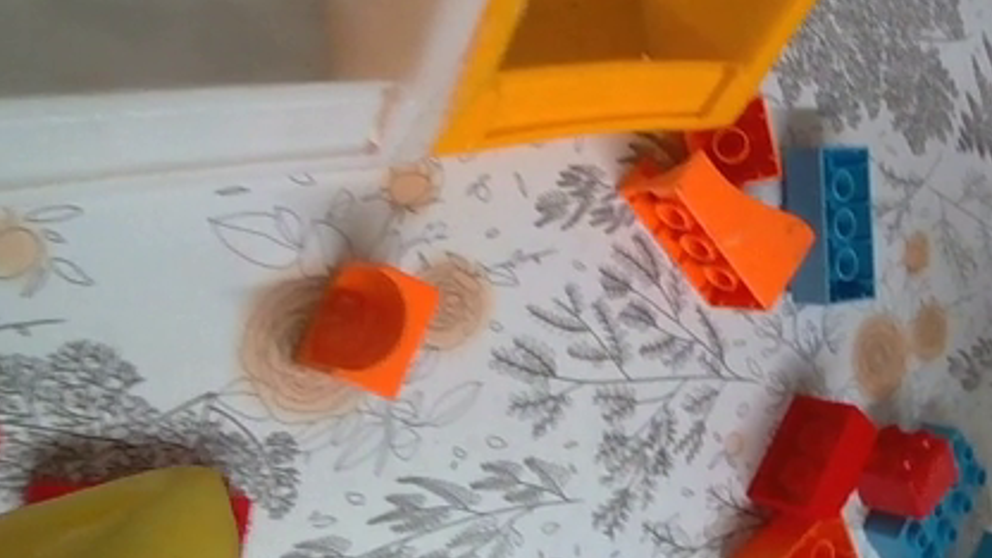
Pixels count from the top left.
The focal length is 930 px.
Question: Does the blue brick at (833, 220) have to move left or right to be centred horizontally in the picture?
Answer: left

Question: To place the orange wedge at the horizontal centre of the image, should we move it left or right?
Answer: left

